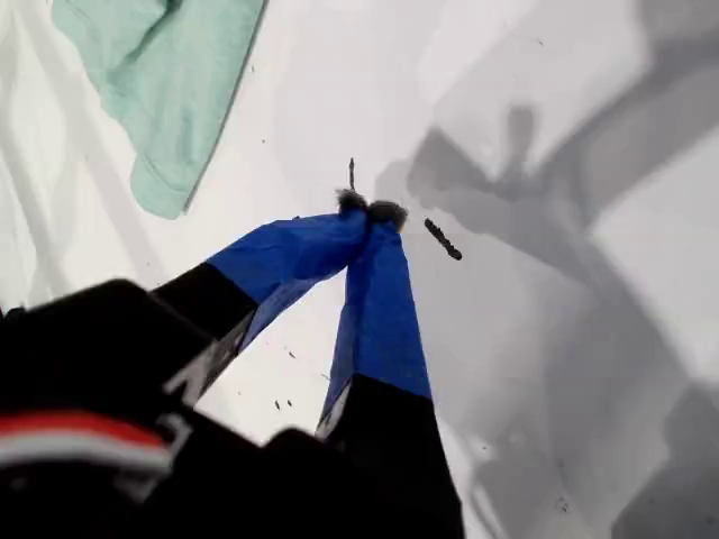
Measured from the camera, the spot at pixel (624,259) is 15.7 centimeters away.
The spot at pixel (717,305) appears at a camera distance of 14.4 centimeters.
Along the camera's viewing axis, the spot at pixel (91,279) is 41.5 centimeters out.
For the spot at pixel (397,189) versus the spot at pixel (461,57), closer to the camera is the spot at pixel (461,57).
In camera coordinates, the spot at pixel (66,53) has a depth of 36.3 centimeters.
